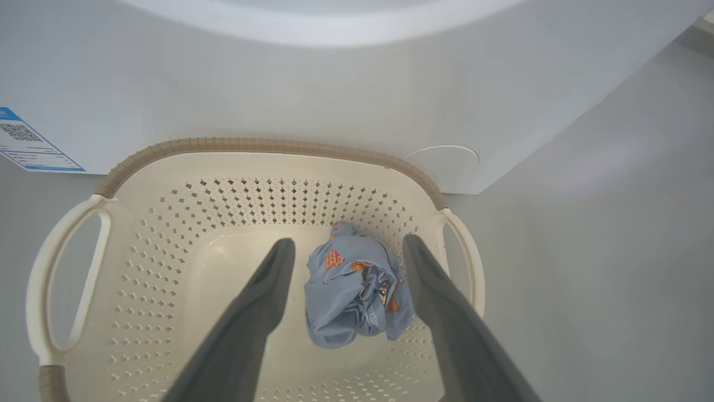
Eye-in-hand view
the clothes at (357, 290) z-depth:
22 cm
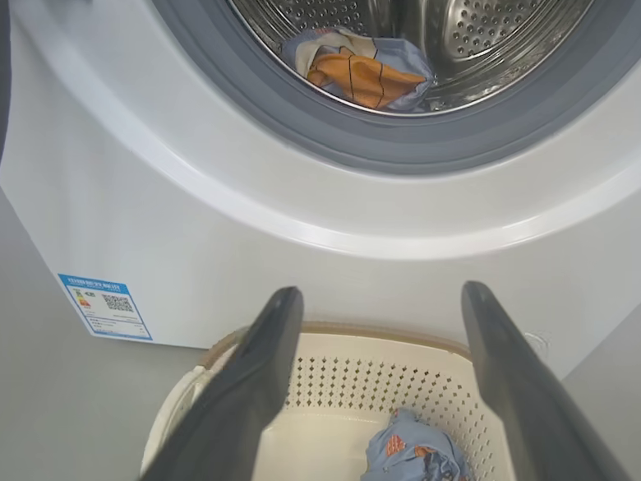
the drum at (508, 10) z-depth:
46 cm
